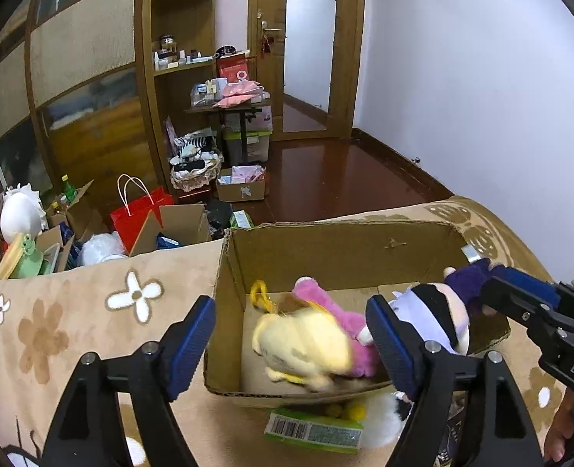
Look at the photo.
1. Do you think point (444, 288) or point (159, 181) is closer to the camera?
point (444, 288)
2. Depth estimate for point (330, 43), please. Round it.
139 cm
3. Length of the straight line joining point (444, 288) and point (159, 181)? Round it.
128 cm
4. Answer this for the image: point (291, 269) closer to the camera than point (419, 176)? Reply YES or NO.
YES
5. From where this photo was taken, how far away is point (421, 228)? Round it.
22 cm
6. What distance separates point (134, 115) from the camera? Round it.
89 cm
7. What distance is there between point (330, 43) and point (134, 115)? Round it.
149 cm
8. how far is it point (291, 269) to point (419, 176)
Round it.
152 cm
